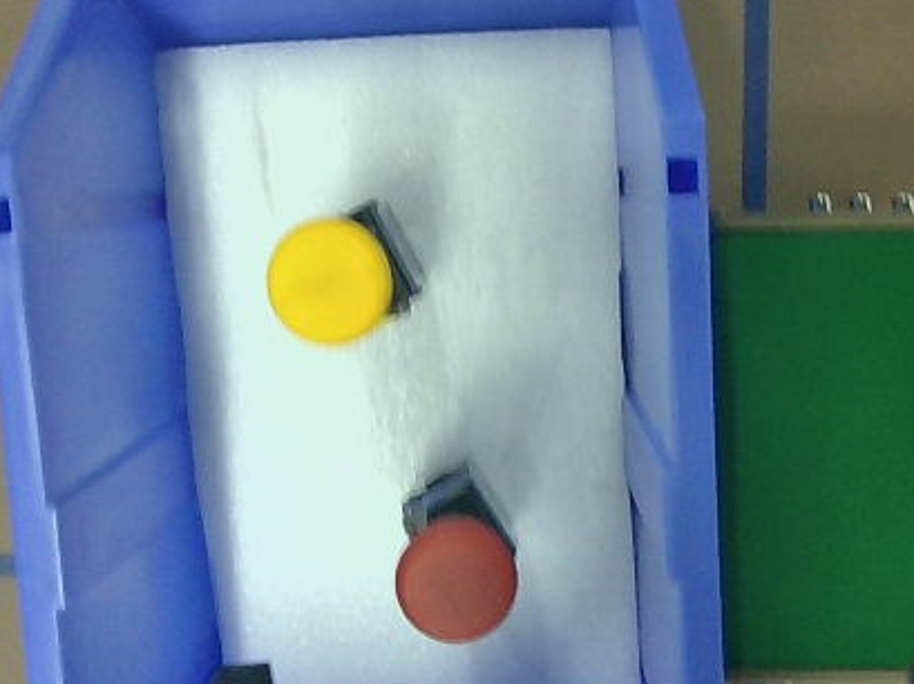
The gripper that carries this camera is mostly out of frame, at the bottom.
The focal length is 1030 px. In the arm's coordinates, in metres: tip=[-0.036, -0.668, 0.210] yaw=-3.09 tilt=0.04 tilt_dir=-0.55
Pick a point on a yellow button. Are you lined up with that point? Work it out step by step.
Yellow button: at (329, 273)
Spot straight below the gripper: (556, 427)
Offset right in the image ≈ -0.072 m
Offset up in the image ≈ 0.055 m
Image right, in the arm's axes = (cos(yaw), sin(yaw)) = (cos(-3.09), sin(-3.09)) = (-0.999, -0.052)
Image up, in the arm's axes = (-sin(yaw), cos(yaw)) = (0.052, -0.999)
Move = offset right × image right + offset up × image up = -0.072 × (-0.999, -0.052) + 0.055 × (0.052, -0.999) = (0.075, -0.051) m
Goal = tip + move = (-0.036, -0.668) + (0.075, -0.051) = (0.039, -0.719) m
Distance to move = √(0.075² + (-0.051)²) = 0.091 m
Lined up (within 0.02 m)? 0.091 ≥ 0.02, so no
